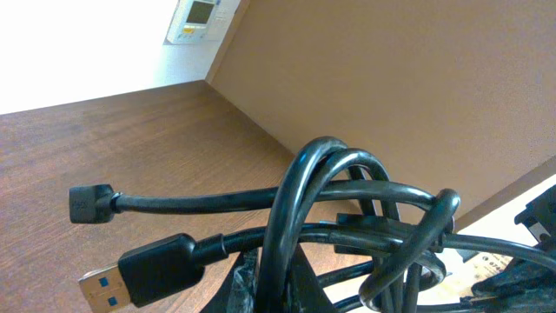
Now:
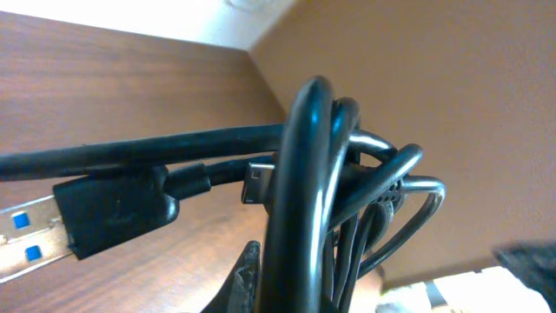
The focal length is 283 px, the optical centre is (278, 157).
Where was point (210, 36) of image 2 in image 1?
[163, 78]
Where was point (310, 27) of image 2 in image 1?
[255, 39]
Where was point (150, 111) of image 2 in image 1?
[125, 169]
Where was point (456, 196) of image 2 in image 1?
[441, 151]
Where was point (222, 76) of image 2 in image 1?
[187, 112]
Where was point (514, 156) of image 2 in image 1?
[479, 97]
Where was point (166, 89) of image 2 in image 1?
[134, 142]
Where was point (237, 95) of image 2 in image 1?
[206, 124]
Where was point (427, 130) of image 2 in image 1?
[394, 99]
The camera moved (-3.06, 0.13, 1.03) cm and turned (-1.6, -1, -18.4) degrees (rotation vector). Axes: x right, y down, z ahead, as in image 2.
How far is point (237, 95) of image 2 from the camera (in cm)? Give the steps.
In image 1: (206, 124)
Lens distortion: small
Corrected for the turn = (206, 124) rotated by (1.6, 1, 18.4) degrees = (226, 96)
Disparity in x = 226 - 237 = -11 px
Pixels from centre = 226 - 278 = -52 px
Depth = (focal length × move right - pixels from centre × move ahead) / disparity = (283 × (-3.06) - (-52) × 1.03) / (-11) = (-865.98 - (-53.56)) / (-11) = -812.42 / (-11) = 73.9 cm
